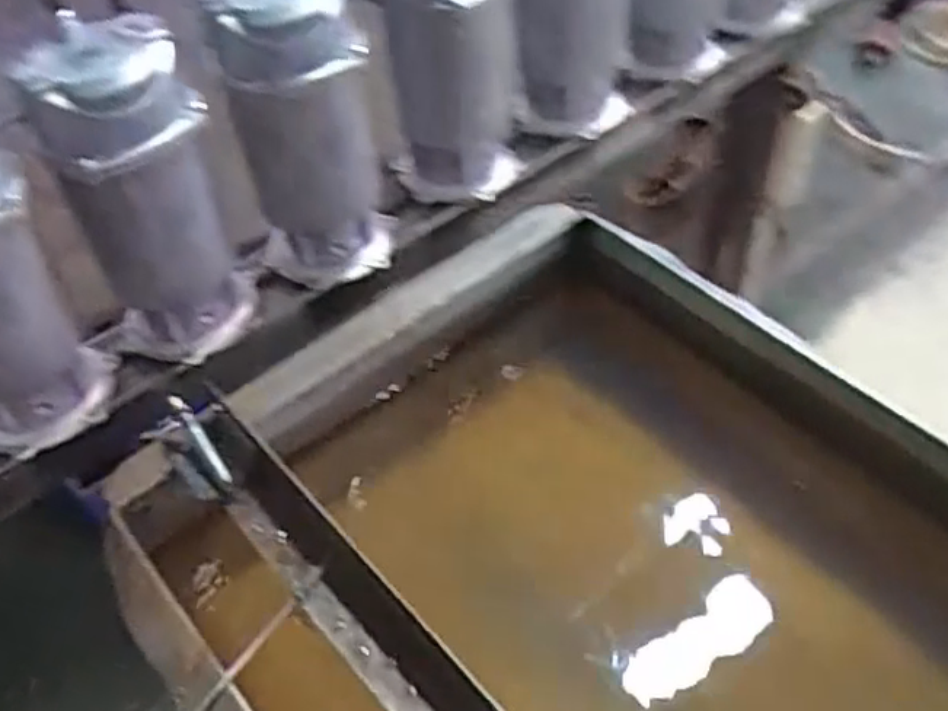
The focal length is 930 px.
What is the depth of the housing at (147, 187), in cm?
80.9
